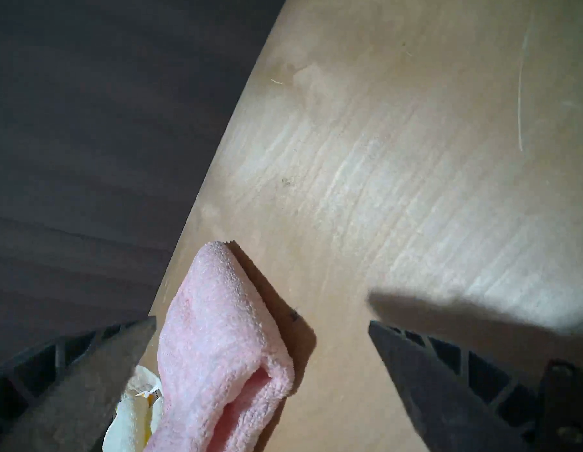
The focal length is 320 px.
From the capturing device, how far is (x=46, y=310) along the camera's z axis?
108.2 centimetres

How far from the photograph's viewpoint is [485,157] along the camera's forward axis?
0.439 feet

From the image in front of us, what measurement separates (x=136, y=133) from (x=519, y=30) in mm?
939

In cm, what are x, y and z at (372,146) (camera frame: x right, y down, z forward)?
(4.8, -4.7, 18.8)

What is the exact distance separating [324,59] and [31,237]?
1.118 metres

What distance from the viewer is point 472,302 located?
0.126m

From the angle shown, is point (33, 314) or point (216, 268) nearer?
point (216, 268)

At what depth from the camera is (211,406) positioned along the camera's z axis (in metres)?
0.182

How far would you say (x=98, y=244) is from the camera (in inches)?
40.02

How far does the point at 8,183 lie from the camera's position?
78.8 centimetres

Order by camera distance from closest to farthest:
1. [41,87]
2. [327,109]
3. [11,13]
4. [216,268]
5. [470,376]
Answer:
[470,376] < [327,109] < [216,268] < [11,13] < [41,87]

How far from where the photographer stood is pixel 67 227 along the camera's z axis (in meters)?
0.940

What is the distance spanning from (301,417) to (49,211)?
3.474 ft

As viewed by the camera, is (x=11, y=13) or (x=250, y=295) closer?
(x=250, y=295)

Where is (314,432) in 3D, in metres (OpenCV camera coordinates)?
(0.015, 0.123, 0.177)

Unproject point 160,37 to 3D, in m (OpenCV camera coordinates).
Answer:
(-0.326, -0.484, 0.737)

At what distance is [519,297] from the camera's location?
0.110 m

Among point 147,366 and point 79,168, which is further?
point 79,168

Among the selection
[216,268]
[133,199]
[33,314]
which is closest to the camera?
[216,268]

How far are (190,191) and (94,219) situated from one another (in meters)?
0.333

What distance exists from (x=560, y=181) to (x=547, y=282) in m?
0.038

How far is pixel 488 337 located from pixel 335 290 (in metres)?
0.088

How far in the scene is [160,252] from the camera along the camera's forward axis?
1131 mm
